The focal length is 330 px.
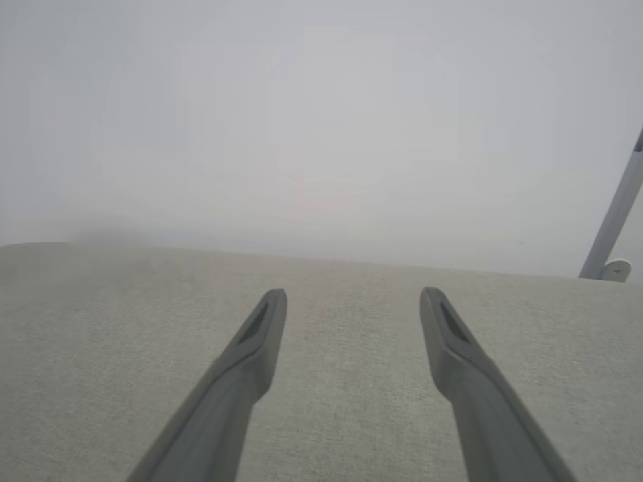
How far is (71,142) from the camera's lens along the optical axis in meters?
0.60

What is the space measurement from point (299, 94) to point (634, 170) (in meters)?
0.50

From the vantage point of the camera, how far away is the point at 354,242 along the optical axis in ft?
1.84

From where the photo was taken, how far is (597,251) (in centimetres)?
50.8

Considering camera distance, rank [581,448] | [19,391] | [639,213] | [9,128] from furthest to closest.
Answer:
[9,128]
[639,213]
[19,391]
[581,448]

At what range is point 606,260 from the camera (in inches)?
20.97

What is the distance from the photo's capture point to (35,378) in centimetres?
28.6

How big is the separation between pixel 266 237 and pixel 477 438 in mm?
553

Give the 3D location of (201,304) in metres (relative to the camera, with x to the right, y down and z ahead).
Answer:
(-0.120, 0.065, 0.344)

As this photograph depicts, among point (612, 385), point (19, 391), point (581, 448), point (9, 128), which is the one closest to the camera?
point (581, 448)

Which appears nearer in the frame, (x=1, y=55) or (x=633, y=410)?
(x=633, y=410)

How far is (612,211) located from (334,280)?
0.44 m

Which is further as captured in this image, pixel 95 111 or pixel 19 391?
pixel 95 111

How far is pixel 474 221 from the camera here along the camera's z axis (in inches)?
19.38

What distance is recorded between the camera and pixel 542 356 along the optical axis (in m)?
0.26

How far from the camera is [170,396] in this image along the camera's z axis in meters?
0.26

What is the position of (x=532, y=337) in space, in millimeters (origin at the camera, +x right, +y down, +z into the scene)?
(182, 84, 272)

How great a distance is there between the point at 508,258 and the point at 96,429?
54.0 cm

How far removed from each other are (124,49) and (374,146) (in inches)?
15.09

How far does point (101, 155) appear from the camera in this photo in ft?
1.96

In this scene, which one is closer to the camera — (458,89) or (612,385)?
(612,385)

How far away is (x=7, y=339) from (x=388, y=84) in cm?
50.5

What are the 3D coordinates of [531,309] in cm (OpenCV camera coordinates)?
(20.1, 6.6, 30.2)
